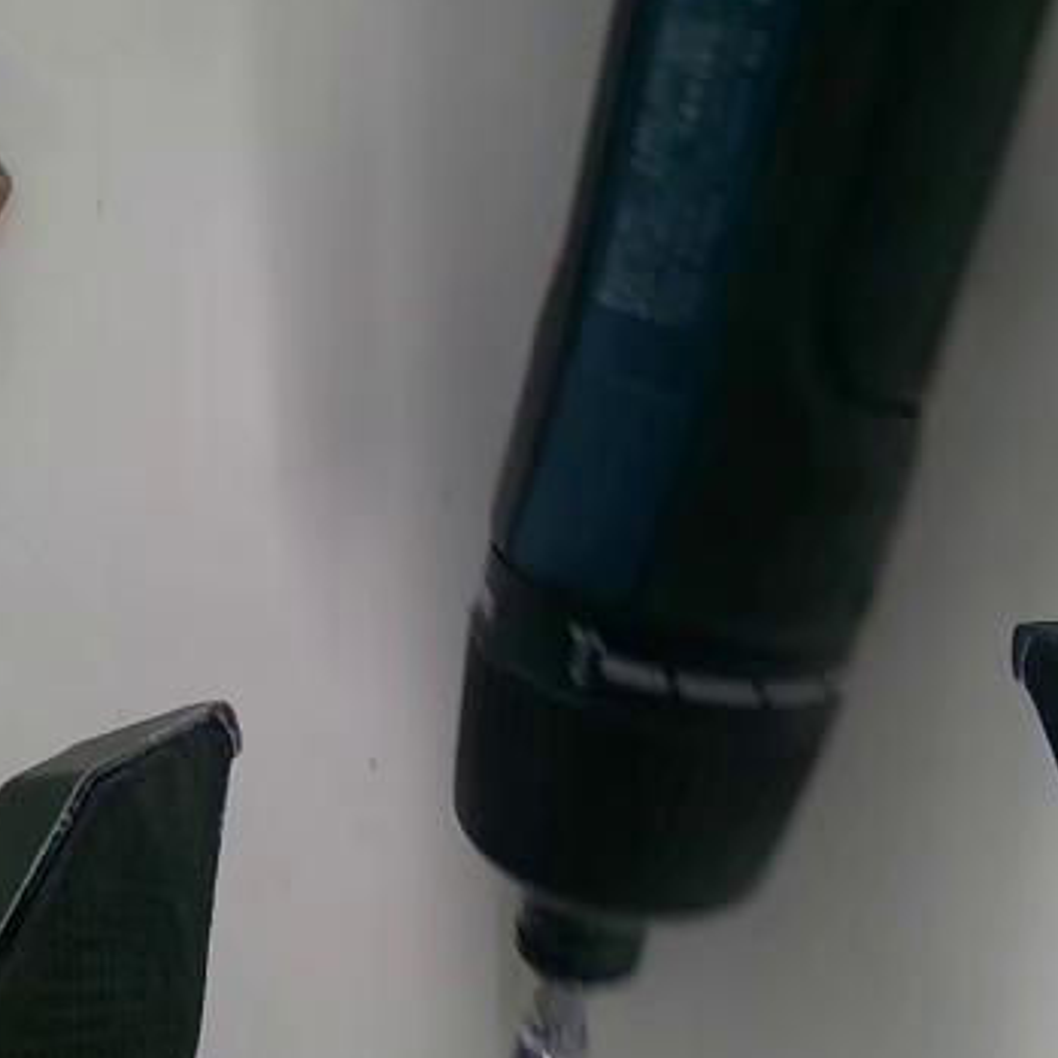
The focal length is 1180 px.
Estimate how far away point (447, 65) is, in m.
0.14
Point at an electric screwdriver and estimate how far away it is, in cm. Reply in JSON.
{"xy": [774, 341], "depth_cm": 10.3}
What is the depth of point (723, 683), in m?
0.11
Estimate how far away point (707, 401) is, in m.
0.10
